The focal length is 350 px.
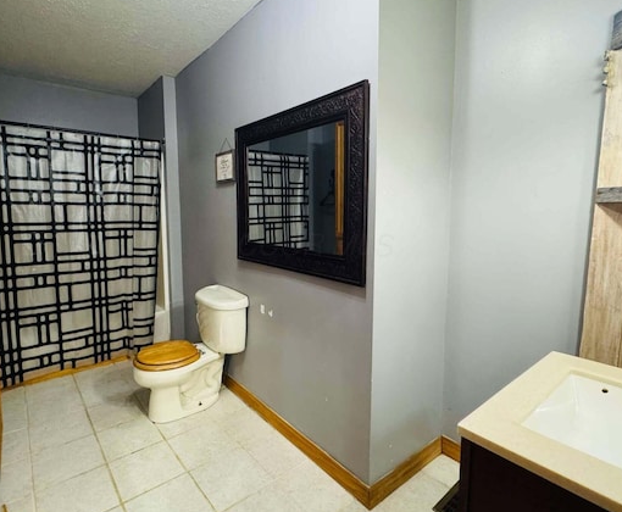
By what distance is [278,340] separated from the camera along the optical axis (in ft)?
6.74

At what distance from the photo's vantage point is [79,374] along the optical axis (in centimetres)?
284

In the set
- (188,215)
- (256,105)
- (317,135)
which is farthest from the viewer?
(188,215)

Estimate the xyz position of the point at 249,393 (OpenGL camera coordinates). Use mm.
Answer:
(-413, -919, -2370)

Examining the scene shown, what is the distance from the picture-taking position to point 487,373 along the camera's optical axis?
1685mm

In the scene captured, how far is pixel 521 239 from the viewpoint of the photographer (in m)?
1.51

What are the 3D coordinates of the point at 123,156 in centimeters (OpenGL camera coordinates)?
(-153, 82, -283)

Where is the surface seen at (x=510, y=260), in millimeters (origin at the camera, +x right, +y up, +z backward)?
(901, -17, -1553)

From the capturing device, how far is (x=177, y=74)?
2.88 m

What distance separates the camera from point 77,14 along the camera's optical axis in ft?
6.66

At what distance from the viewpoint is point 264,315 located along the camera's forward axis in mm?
2159

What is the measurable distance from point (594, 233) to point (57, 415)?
10.1 feet

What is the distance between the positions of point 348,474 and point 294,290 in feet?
2.98

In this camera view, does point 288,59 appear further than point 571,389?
Yes

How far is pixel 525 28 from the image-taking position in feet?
4.62

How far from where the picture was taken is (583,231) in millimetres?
1340

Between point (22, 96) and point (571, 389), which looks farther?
point (22, 96)

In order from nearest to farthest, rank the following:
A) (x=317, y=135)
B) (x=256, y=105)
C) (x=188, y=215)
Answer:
(x=317, y=135), (x=256, y=105), (x=188, y=215)

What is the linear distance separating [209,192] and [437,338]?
1.87 metres

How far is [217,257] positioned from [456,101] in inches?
73.1

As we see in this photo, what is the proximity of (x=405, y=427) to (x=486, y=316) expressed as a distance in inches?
26.0

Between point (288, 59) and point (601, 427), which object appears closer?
point (601, 427)

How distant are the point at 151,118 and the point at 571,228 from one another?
11.0 ft
